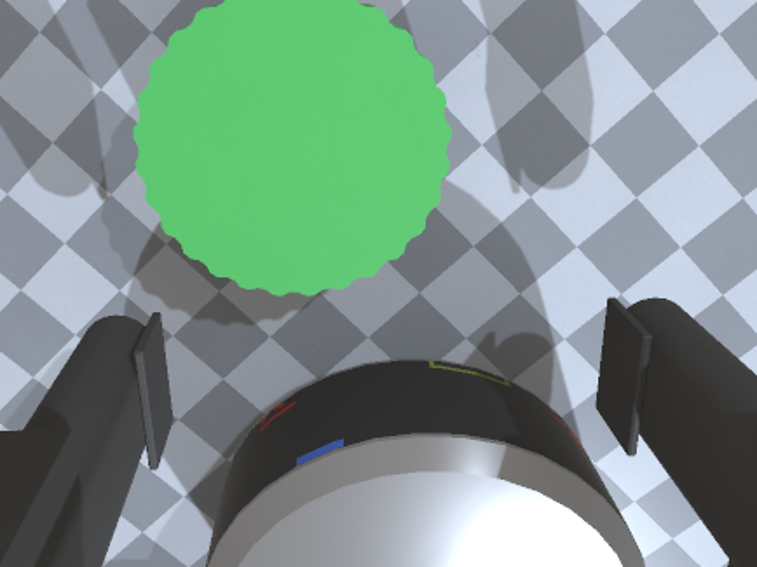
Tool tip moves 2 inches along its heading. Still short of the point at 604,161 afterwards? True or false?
False.
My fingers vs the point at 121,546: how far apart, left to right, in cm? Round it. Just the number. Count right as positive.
-6
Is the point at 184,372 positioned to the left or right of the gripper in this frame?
left
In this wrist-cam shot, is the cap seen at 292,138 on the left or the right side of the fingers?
left
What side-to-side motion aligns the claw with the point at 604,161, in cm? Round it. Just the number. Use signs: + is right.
4
